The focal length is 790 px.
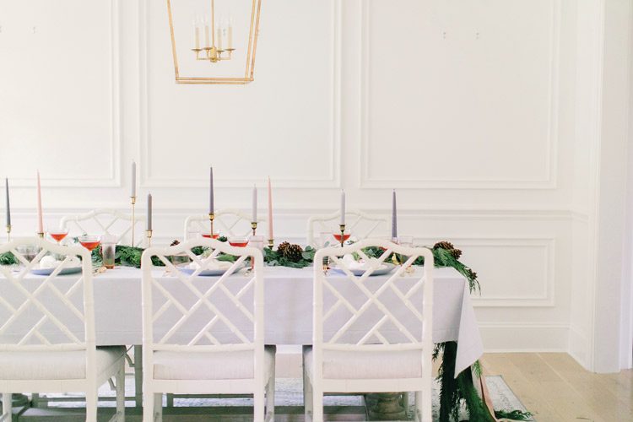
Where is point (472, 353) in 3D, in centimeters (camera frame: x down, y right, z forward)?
(55, 60, 304)

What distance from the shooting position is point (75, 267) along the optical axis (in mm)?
3158

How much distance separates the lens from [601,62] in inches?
173

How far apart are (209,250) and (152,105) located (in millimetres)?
1759

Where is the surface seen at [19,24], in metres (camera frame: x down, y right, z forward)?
(-1.13, -1.80, 4.77)

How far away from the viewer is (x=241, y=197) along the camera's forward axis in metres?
4.84

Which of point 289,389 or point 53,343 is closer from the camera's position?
point 53,343

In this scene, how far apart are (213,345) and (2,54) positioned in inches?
112

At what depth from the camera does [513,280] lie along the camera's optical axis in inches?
194

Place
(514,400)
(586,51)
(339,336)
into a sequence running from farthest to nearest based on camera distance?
1. (586,51)
2. (514,400)
3. (339,336)

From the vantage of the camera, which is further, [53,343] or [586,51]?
[586,51]

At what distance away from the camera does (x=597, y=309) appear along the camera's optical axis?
448 cm

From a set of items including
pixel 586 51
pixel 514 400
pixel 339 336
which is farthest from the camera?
pixel 586 51

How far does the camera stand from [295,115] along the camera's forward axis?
484 cm

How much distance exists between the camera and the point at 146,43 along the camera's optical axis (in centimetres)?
478

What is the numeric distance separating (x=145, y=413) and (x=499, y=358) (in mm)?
2571

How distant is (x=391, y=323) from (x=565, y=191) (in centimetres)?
221

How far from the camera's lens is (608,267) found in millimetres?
4469

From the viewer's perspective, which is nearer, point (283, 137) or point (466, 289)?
point (466, 289)

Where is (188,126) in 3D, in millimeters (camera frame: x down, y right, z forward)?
(-520, -784, 4824)

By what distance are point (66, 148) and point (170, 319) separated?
84.7 inches

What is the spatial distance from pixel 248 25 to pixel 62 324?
8.38 feet

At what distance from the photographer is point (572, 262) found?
16.0 ft
